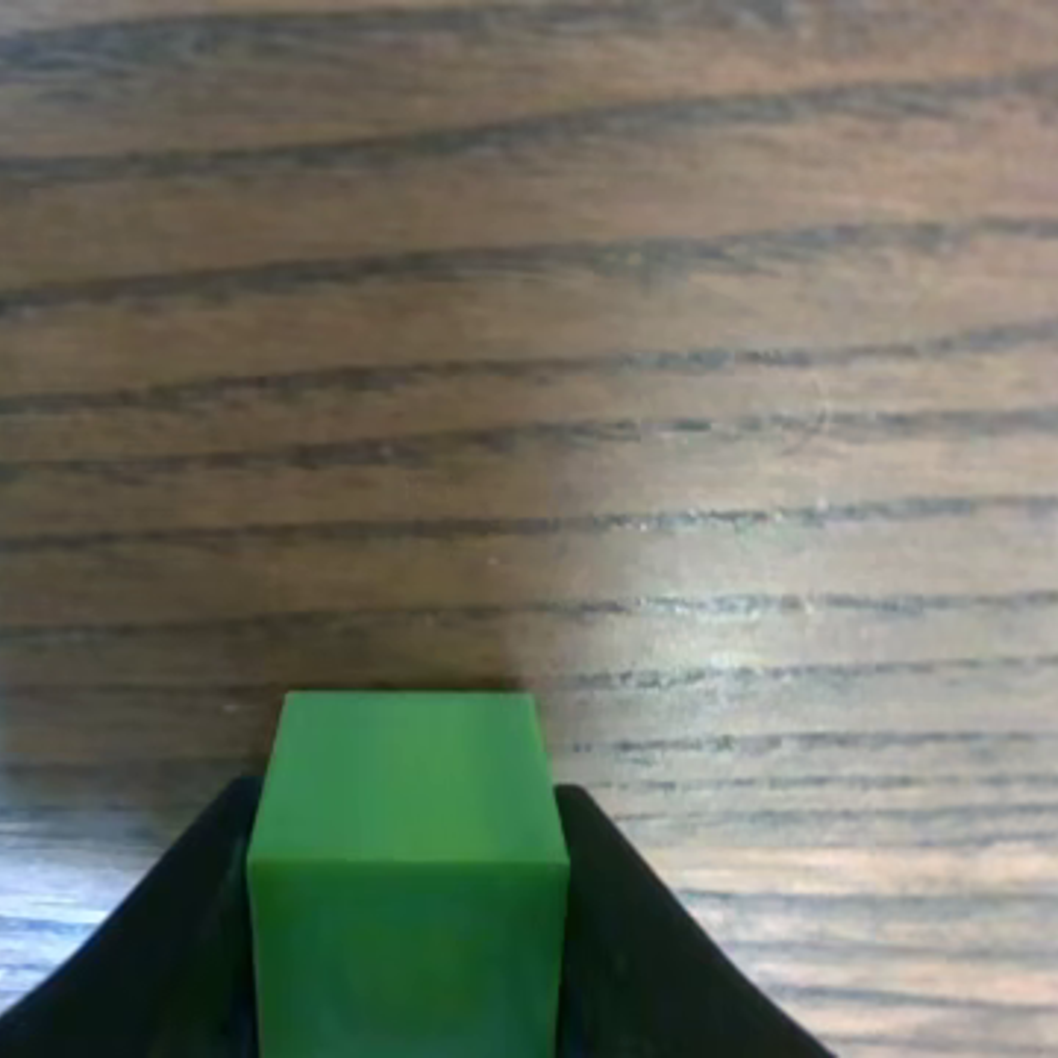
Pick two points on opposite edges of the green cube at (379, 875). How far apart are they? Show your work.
Actual span ≈ 2.6 cm
Opposite edges: (248, 875), (565, 875)
Span in the image = 565 − 248 = 317 px
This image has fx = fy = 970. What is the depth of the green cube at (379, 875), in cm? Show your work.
Depth = focal length × actual span ÷ span in the image = 970 × 2.6 ÷ 317 = 8.0 cm
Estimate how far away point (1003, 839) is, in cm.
11.7
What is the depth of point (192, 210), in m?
0.088
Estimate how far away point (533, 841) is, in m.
0.081
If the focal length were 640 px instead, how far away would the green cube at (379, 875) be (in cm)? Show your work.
Depth = focal length × actual span ÷ span in the image = 640 × 2.6 ÷ 317 = 5.2 cm
